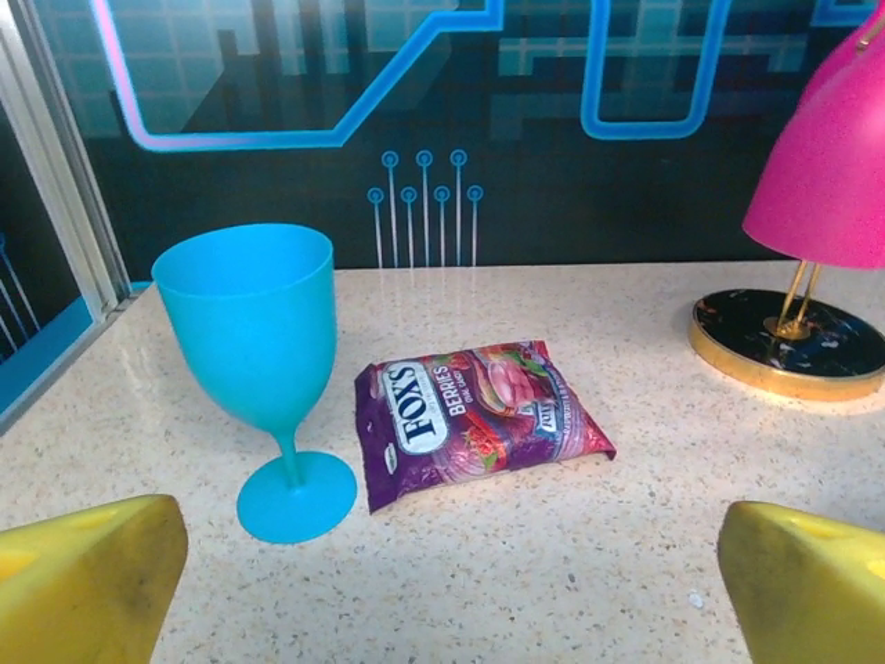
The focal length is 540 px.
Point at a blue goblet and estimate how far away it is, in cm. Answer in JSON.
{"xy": [263, 360], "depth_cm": 24.5}
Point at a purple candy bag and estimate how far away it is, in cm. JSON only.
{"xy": [470, 415], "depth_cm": 36.1}
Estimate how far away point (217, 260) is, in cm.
28.3
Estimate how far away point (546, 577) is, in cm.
29.1
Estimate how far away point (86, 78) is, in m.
0.537
